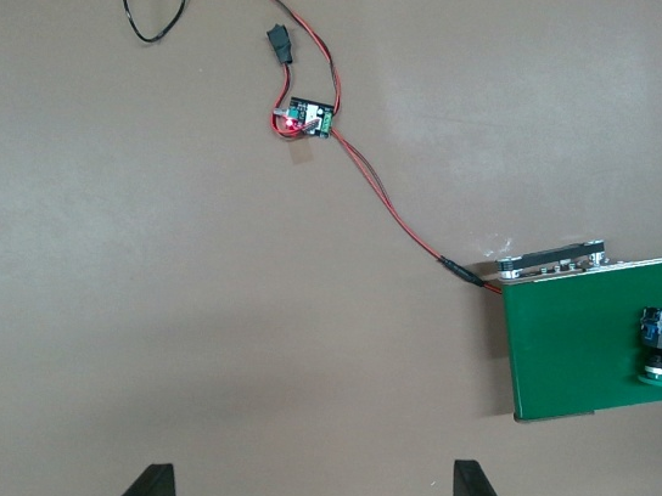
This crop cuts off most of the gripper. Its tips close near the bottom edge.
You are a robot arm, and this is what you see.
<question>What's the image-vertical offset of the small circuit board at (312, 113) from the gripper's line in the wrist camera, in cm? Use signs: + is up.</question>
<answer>22.9</answer>
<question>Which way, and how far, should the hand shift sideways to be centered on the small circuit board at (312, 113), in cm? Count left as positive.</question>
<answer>2.9</answer>
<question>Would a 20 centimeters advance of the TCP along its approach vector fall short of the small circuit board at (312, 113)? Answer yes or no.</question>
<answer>yes</answer>
